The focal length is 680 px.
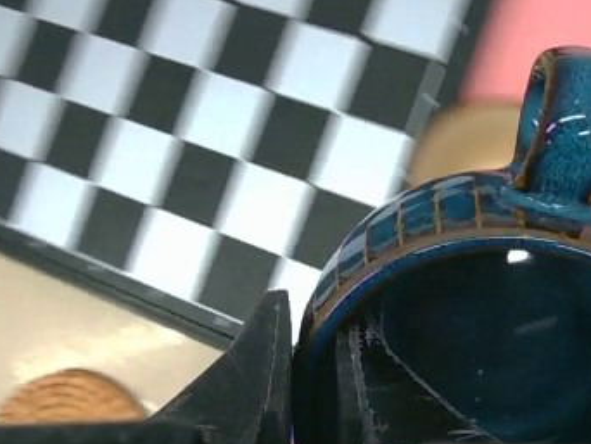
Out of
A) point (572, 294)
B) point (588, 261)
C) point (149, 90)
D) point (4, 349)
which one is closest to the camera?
point (588, 261)

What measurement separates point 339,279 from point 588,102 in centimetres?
5.1

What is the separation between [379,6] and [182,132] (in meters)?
0.111

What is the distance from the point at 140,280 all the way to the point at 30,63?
0.433 feet

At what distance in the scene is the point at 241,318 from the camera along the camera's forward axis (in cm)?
31.4

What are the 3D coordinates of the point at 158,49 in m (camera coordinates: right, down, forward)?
(-0.068, -0.086, 0.341)

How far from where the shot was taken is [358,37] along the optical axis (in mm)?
315

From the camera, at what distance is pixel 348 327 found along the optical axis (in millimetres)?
117

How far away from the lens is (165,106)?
1.104 ft

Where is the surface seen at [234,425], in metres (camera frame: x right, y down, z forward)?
(-0.007, 0.023, 0.078)

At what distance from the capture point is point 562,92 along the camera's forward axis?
0.109m

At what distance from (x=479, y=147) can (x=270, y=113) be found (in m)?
0.106

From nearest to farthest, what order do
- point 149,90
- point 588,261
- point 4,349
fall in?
point 588,261
point 149,90
point 4,349

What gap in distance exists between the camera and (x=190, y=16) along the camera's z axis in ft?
1.110

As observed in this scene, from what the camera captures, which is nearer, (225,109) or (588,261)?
(588,261)

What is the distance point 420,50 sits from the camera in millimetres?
307

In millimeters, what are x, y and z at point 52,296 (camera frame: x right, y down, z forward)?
(-128, 39, 364)

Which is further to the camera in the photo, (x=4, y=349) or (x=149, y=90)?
(x=4, y=349)

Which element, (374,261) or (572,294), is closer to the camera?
(374,261)

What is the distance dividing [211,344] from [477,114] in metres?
0.157

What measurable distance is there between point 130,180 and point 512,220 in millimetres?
255

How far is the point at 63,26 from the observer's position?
14.06 inches

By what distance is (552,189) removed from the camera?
112 millimetres
